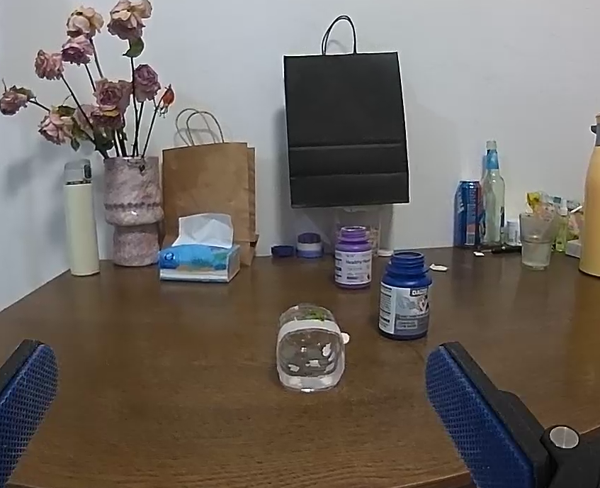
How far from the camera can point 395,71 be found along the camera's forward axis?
2.821 ft

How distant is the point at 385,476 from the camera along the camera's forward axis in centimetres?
26.9

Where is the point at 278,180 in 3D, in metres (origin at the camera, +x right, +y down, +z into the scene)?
(-0.050, -0.146, 1.002)

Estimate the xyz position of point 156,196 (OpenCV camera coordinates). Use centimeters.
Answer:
(-30.5, -10.1, 89.3)

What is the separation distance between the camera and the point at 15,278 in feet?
3.156

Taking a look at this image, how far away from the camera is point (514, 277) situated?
0.759m

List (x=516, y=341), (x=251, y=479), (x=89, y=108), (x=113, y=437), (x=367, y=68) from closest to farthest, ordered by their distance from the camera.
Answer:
(x=251, y=479), (x=113, y=437), (x=516, y=341), (x=89, y=108), (x=367, y=68)

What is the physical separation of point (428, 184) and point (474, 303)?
492 mm

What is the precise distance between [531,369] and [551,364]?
0.030m

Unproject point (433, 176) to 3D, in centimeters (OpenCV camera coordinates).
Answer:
(33.7, -16.4, 105.2)

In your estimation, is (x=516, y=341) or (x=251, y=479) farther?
(x=516, y=341)

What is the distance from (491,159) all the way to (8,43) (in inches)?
50.33

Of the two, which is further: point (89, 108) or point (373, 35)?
point (373, 35)

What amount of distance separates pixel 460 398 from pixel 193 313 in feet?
1.794

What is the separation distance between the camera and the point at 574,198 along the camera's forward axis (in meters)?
1.123

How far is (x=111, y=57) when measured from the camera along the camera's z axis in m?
0.897

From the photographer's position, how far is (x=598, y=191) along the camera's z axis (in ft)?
2.265

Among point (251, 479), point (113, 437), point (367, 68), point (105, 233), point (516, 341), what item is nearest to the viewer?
point (251, 479)

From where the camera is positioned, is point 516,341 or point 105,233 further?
point 105,233

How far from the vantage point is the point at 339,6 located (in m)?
0.949

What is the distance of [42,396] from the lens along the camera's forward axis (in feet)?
0.300

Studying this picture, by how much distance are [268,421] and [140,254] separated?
645mm

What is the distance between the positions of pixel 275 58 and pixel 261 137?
0.193 metres
